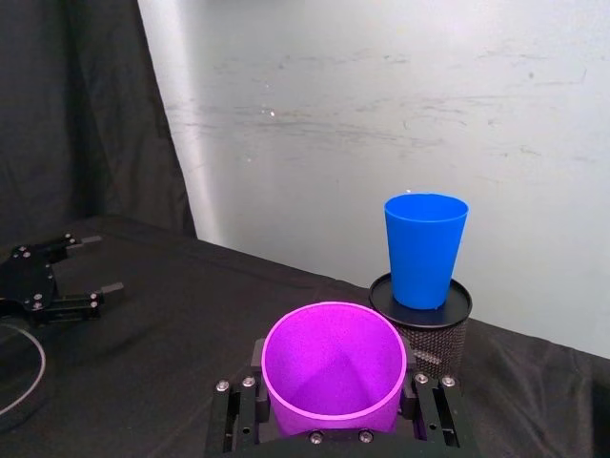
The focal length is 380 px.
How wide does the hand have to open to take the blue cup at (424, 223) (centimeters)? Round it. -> About 5 cm.
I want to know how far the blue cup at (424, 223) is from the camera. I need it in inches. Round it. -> About 10 in.
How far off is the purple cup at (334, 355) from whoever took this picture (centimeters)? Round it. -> About 17 cm.
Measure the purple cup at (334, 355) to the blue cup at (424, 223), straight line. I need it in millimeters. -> About 137 mm.
